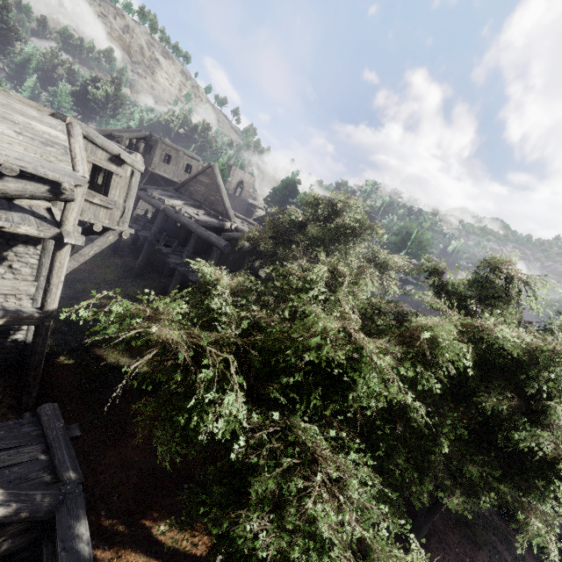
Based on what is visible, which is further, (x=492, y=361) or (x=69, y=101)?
(x=69, y=101)

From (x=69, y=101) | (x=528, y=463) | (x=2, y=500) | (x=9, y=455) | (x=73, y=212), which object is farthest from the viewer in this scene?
(x=69, y=101)

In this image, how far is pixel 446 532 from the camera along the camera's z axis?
9219 millimetres

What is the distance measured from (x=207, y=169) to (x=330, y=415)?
19.7 metres

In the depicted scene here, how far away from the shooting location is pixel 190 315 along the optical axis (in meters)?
5.70

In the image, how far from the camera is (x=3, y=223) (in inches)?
276

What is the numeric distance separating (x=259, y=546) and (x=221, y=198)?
1812 cm

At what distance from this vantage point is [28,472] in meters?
5.00

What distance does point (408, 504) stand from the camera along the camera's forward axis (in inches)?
377

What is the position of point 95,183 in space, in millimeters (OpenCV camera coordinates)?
(-9036, -4721, 13672)

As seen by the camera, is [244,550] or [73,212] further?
[73,212]

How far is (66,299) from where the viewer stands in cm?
1500

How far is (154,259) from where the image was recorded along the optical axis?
73.6ft

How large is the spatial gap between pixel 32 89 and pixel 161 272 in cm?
6715

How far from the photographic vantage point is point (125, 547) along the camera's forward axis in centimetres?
684

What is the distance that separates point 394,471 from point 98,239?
39.9 ft

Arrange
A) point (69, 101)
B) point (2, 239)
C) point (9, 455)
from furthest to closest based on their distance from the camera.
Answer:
point (69, 101)
point (2, 239)
point (9, 455)

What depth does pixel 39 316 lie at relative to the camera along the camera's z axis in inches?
342

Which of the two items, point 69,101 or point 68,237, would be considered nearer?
point 68,237

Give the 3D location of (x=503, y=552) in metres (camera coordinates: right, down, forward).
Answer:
(7.62, 9.30, 9.62)

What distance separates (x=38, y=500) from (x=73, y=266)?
8.73m

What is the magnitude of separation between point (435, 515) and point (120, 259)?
914 inches

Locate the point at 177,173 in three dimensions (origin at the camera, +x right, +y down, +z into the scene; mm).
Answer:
(-10683, -11137, 29094)
